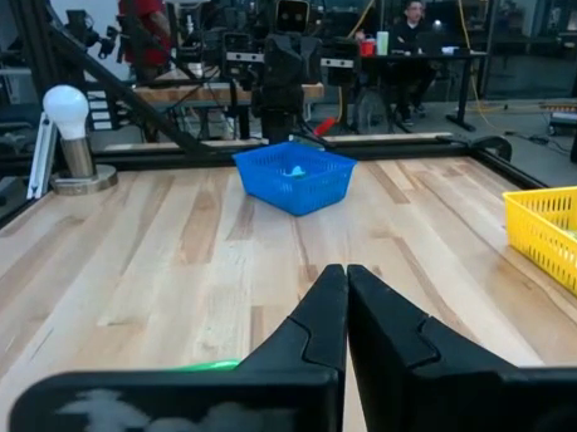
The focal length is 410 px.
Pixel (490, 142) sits 0.73m from the camera.
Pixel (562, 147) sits 3.60m from the camera.
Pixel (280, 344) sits 0.06m from the camera.
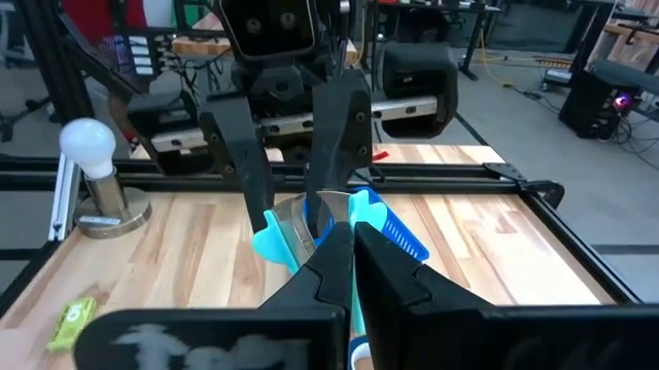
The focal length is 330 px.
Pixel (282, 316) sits 0.04m from the camera.
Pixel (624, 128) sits 2.92m from the camera.
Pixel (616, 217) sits 1.99m from the camera.
